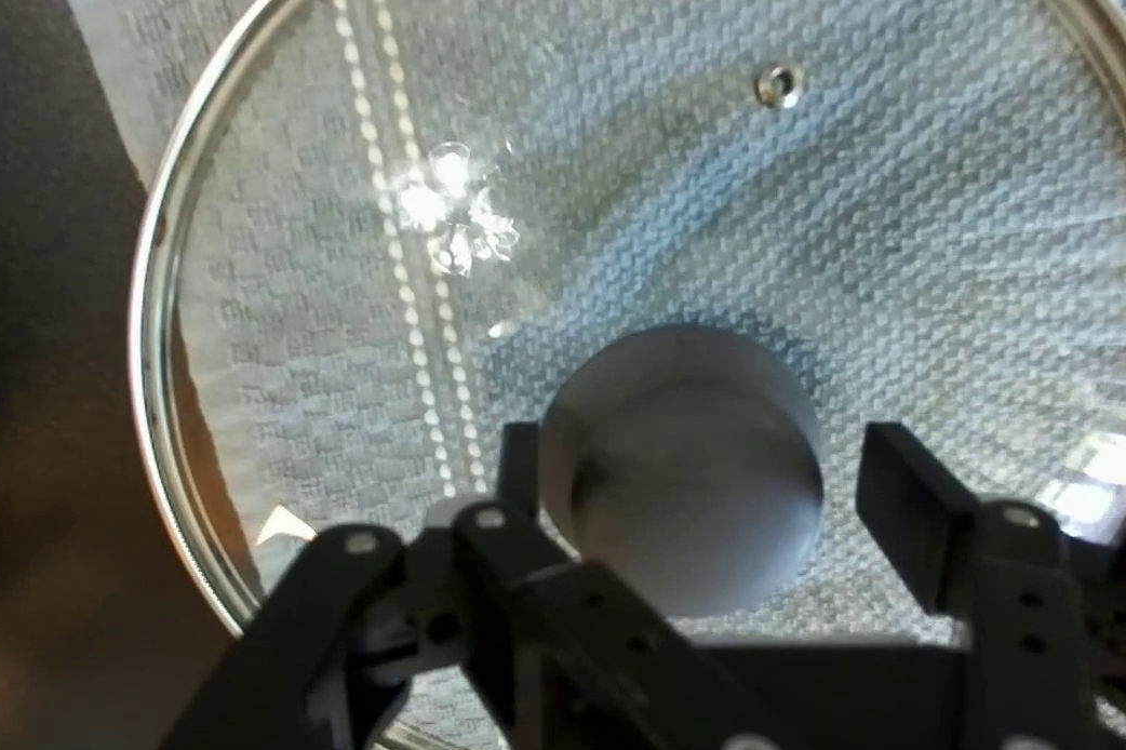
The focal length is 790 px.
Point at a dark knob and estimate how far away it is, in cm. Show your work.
Location: (696, 486)
Endpoints: (672, 325), (689, 617)
Apparent size = √((689 - 672)² + (617 - 325)²) = 292 px
True size ≈ 6.3 cm
Depth = focal length · true size / apparent size = 790 · 6.3 / 292 = 17.0 cm
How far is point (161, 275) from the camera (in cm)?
18.7
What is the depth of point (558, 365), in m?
0.198
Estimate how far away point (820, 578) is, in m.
0.223
